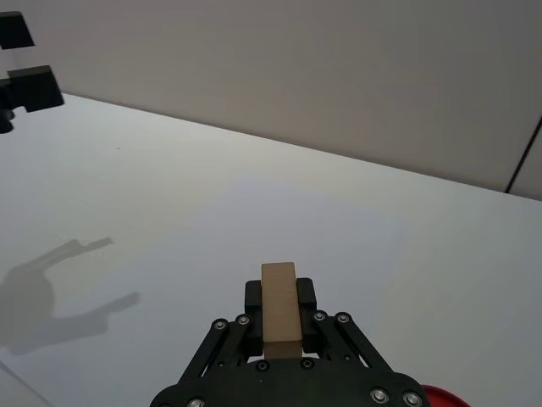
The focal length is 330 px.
closer one? the stamp at pixel (279, 312) / the paper at pixel (254, 237)
the stamp
How far would I have to move to get from the paper at pixel (254, 237) to point (145, 361) in a straight line?
15.0 centimeters
For this image, is the camera closer to point (240, 345) or not, when compared with point (473, 64)? (Y/N)
Y
what depth is point (289, 147) at
49.6 centimeters
For the log: distance between the stamp at pixel (279, 312) and point (289, 147)?
36.7 centimeters
Give me the range from the camera to point (449, 62).
36.9 centimeters
Between point (406, 167) and point (145, 361), what's closest to the camera?
point (145, 361)
Based on this photo, what's the distance between point (394, 89) and point (406, 167)?
10.6 centimeters
